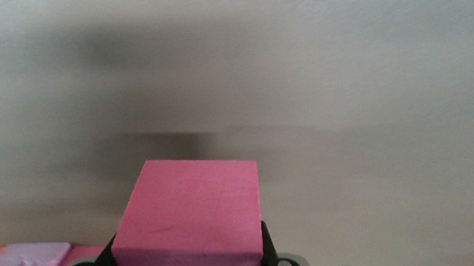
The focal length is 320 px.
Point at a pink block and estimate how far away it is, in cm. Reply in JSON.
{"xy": [188, 248], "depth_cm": 11.4}
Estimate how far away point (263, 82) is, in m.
0.219
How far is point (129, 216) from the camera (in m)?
0.129
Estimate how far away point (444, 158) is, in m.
0.226
